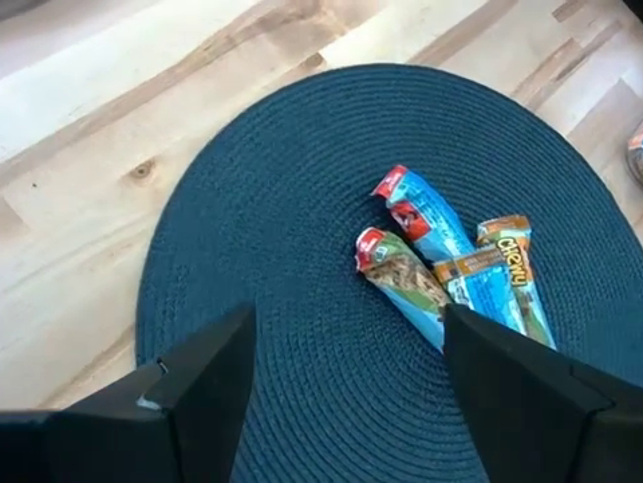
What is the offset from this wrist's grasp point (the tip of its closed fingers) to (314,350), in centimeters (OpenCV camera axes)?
(-1.2, 4.4, 14.6)

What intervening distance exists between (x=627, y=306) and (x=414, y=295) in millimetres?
194

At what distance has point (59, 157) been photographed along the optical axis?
0.244 metres

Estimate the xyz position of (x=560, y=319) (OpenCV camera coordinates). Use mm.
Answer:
(171, 56, 313)

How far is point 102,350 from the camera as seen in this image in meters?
0.224

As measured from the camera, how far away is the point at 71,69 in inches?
10.22

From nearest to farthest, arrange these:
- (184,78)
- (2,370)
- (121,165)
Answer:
(2,370)
(121,165)
(184,78)

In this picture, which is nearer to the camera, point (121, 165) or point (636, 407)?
point (636, 407)

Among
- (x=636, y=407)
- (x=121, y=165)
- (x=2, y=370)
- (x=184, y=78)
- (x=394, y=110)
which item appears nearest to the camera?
(x=636, y=407)

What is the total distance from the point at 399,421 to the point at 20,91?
29.6cm

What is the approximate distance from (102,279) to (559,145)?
1.156ft

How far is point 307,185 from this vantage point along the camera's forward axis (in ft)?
0.927

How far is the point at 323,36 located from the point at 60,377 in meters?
0.279

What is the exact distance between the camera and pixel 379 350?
267 millimetres

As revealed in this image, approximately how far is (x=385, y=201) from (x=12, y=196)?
22.2 cm

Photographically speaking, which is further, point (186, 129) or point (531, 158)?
point (531, 158)

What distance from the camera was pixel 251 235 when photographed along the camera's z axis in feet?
0.862

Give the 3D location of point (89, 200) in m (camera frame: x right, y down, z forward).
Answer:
(-0.132, -0.023, 0.242)

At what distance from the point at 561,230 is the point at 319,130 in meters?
0.202

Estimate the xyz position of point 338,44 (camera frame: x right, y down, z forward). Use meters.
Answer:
(0.012, -0.146, 0.323)

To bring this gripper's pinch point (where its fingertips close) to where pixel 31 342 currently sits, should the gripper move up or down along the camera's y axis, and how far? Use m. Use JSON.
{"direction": "down", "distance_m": 0.032}

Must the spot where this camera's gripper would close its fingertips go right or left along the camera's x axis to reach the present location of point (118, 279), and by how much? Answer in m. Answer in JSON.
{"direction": "left", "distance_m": 0.119}

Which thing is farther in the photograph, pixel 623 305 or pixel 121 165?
pixel 623 305

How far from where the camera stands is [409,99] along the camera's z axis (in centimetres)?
32.5

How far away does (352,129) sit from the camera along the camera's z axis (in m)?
0.304

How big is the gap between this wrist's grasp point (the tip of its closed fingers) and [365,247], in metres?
0.162

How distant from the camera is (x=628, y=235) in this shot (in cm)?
35.5
